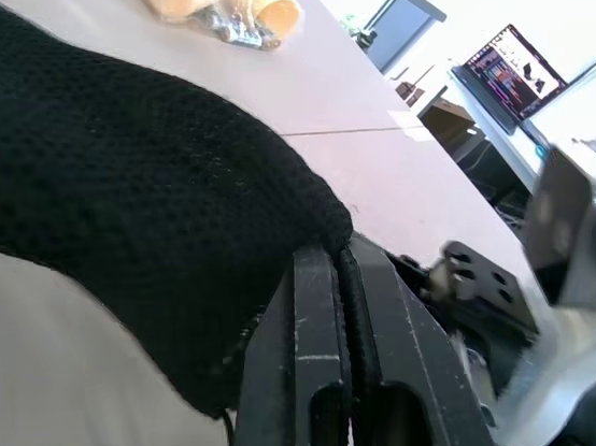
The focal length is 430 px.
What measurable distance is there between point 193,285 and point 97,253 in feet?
0.072

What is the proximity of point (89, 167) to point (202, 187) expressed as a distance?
0.99 inches

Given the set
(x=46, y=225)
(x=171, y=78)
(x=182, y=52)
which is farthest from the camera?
(x=182, y=52)

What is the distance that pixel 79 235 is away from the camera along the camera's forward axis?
9.1 centimetres

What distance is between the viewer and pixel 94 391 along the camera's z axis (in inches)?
6.43

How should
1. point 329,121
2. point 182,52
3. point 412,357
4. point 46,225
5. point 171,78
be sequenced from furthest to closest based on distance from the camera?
1. point 329,121
2. point 182,52
3. point 171,78
4. point 46,225
5. point 412,357

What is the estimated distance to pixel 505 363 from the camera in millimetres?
136

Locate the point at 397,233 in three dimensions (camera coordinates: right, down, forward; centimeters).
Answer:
(9.1, 1.0, 39.2)

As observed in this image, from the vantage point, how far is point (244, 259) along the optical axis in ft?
0.322

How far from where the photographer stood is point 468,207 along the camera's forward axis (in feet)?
1.852

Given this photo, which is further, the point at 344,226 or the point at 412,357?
the point at 344,226

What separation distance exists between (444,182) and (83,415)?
1.669ft

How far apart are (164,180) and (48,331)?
10.6 cm

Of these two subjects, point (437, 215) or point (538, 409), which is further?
point (437, 215)

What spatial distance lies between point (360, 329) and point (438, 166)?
22.23 inches

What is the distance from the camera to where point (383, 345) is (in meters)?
0.063

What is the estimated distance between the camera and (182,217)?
0.318 feet

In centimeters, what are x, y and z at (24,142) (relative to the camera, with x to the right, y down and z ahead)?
(-5.8, -1.7, 8.9)

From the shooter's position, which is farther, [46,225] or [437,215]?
[437,215]

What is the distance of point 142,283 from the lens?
0.095 metres

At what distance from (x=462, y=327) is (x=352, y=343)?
0.079m

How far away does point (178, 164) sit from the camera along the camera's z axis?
10.4 cm

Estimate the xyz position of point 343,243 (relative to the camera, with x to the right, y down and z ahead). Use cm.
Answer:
(1.0, 0.4, 9.4)
